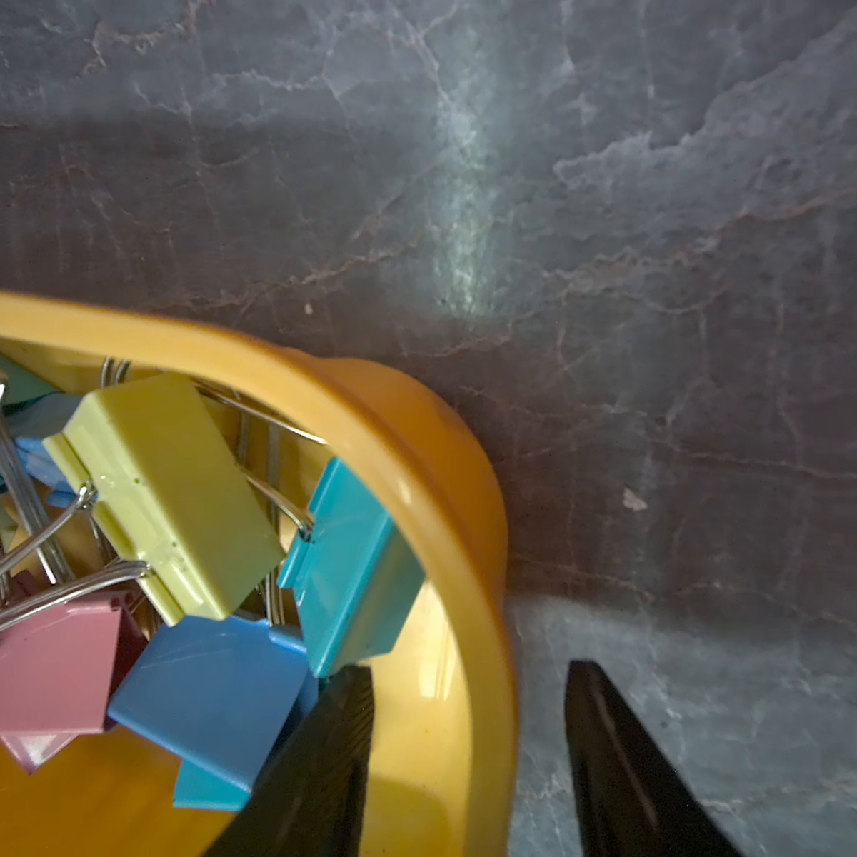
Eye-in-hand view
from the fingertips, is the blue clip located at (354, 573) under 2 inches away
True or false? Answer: True.
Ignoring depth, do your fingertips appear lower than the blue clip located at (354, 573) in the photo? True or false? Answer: True.
